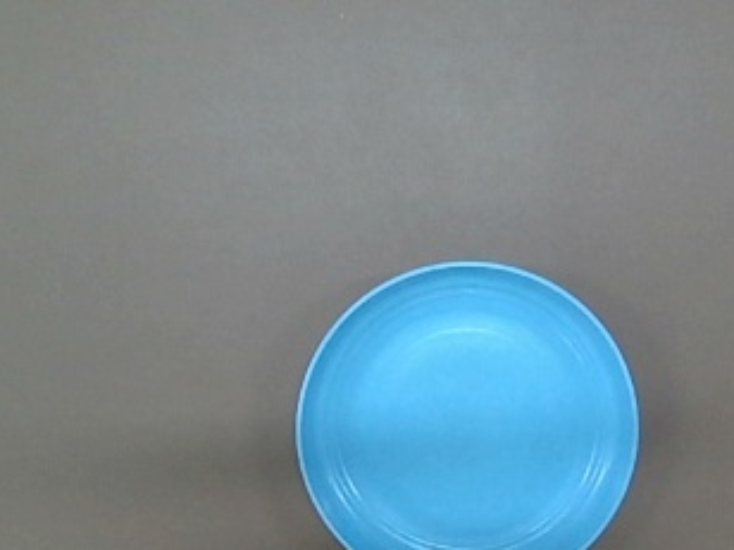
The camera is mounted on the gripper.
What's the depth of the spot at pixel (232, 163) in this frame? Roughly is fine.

55 cm

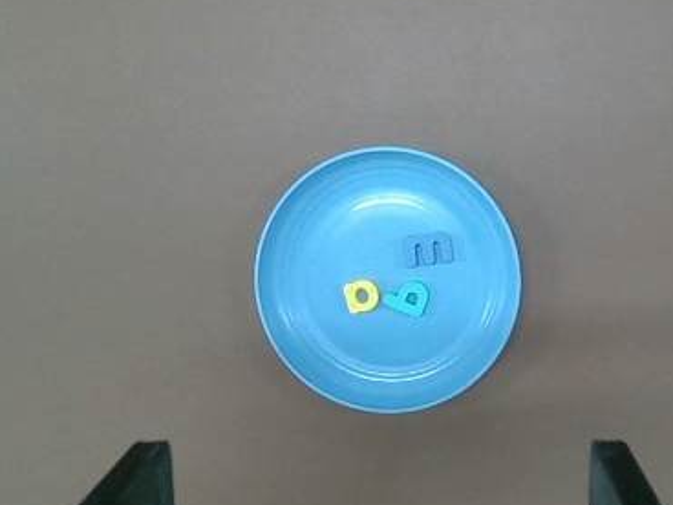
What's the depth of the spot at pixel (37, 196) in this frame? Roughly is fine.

59 cm

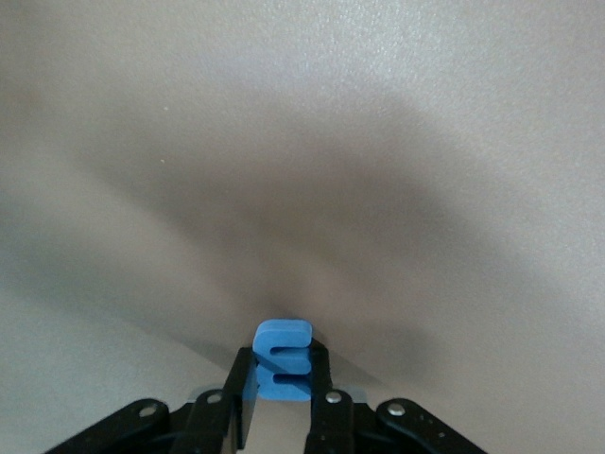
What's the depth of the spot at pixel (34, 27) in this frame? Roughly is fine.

12 cm

